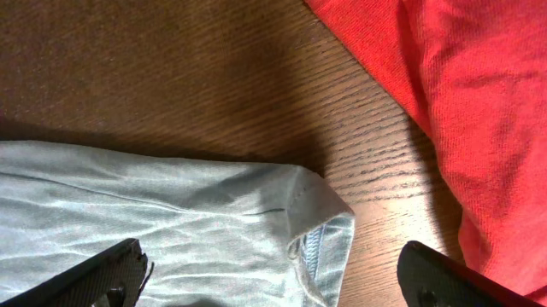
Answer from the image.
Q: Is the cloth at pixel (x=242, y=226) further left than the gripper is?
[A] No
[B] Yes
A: B
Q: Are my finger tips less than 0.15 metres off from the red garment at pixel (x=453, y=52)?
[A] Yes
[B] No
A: A
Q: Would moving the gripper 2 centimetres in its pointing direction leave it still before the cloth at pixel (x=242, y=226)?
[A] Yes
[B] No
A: A
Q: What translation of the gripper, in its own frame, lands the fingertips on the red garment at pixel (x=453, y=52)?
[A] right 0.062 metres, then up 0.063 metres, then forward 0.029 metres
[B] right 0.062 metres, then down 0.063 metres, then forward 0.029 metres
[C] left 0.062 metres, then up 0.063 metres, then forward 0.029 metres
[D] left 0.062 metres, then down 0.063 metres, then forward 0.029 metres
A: A
